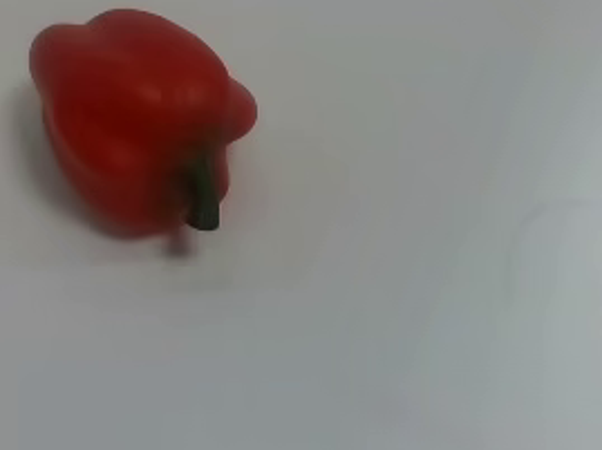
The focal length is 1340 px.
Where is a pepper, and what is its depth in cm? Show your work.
Location: (146, 110)
Opposite edges: (123, 10), (178, 229)
Size in the image = √((178 − 123)² + (229 − 10)²) = 226 px
Real size ≈ 7.2 cm
Distance from the camera = focal length × real size ÷ size in the image = 1340 × 7.2 ÷ 226 = 42.7 cm
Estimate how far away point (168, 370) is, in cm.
40.1
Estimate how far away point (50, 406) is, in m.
0.39
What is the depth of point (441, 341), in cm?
40.8
